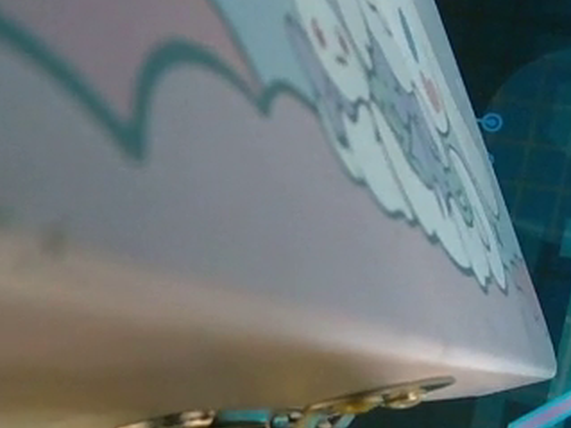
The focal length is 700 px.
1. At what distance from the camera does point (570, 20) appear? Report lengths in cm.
Approximately 67.7 centimetres.
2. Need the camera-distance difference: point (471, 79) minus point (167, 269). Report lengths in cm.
63.8 centimetres farther.
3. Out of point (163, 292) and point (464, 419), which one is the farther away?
Point (464, 419) is the farther one.
